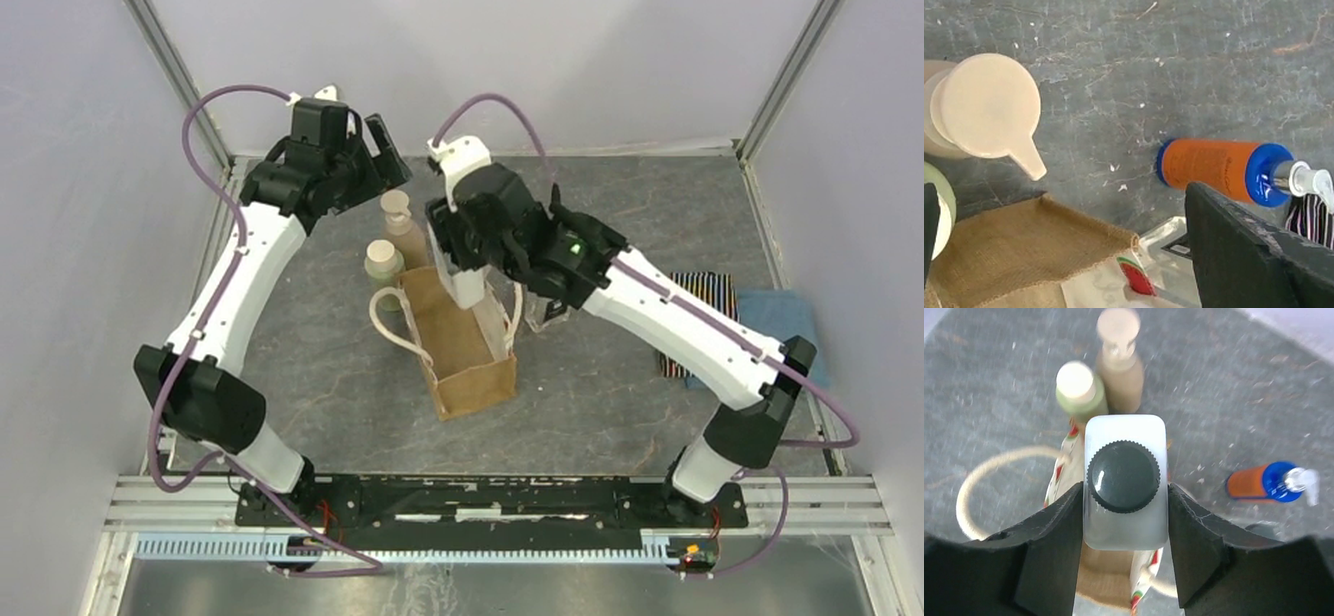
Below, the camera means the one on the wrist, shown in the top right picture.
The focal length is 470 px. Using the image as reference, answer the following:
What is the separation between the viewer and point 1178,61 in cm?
52.6

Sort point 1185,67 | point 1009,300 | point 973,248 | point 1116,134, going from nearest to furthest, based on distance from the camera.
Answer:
point 973,248 < point 1009,300 < point 1116,134 < point 1185,67

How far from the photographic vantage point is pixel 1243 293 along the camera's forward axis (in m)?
0.106

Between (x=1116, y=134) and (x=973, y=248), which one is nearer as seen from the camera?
(x=973, y=248)

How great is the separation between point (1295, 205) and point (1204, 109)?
19.3 centimetres

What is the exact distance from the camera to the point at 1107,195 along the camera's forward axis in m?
0.485

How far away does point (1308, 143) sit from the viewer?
659mm

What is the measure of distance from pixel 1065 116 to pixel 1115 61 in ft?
0.266

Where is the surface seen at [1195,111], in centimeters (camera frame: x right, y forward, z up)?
(7.4, 54.5, 5.0)

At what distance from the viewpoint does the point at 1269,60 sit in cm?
60.8

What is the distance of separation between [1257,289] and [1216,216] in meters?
0.028

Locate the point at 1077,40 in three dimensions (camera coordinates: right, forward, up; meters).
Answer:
(-0.052, 0.453, 0.113)

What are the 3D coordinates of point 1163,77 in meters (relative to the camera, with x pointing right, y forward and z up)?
(0.037, 0.516, 0.085)

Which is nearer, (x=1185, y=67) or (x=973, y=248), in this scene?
(x=973, y=248)

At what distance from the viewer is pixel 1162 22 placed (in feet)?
1.674

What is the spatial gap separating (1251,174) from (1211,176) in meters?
0.046

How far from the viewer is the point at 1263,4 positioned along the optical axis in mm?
596

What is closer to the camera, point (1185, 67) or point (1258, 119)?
point (1185, 67)

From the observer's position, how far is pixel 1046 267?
29.7 centimetres

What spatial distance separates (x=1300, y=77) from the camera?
0.642 metres

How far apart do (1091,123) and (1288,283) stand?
39.2cm

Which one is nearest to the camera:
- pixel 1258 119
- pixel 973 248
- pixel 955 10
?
pixel 973 248

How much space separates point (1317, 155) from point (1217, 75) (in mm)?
209
